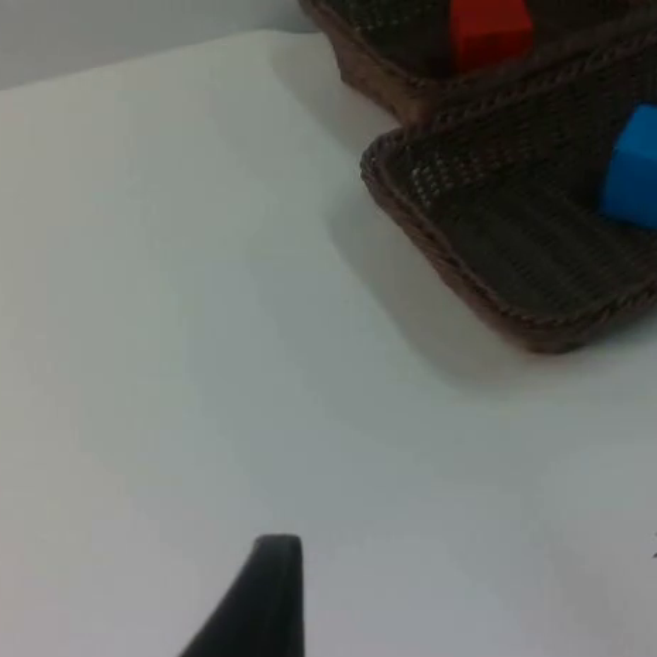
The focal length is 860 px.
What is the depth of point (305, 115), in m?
0.672
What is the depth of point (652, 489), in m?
0.443
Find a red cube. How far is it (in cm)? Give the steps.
Position in the image: (492, 31)
Opposite edges: (451, 36), (531, 36)
Span in pixels = 531 − 451 = 80 px
Real span ≈ 5.5 cm
Depth = focal length × real span ÷ span in pixels = 860 × 5.5 ÷ 80 = 59.1 cm
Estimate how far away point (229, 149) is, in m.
0.651
